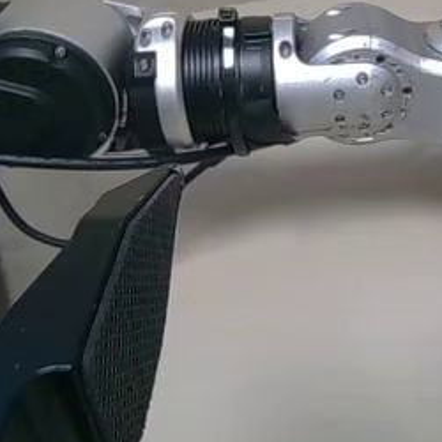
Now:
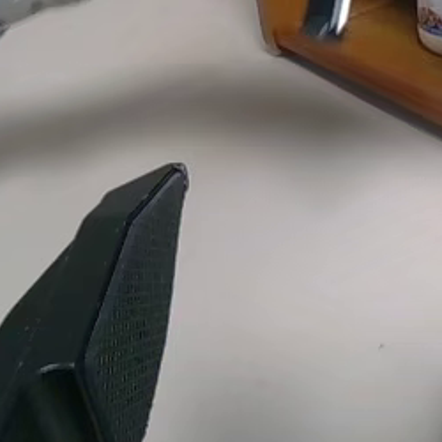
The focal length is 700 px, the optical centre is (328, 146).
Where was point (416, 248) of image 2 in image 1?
out of view
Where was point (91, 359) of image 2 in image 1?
on the gripper
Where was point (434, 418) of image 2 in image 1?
out of view
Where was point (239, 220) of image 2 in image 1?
out of view
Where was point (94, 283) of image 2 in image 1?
on the gripper
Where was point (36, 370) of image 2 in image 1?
on the gripper
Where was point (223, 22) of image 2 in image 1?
out of view
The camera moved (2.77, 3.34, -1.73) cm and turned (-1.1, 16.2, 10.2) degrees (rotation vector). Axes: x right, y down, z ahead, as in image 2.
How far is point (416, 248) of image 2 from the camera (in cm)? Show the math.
Match in image 1: out of view, so can't triangulate
Depth ≈ 29.8 cm
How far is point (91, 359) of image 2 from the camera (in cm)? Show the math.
Match in image 1: it moves with the camera, so can't triangulate
Depth ≈ 7.0 cm
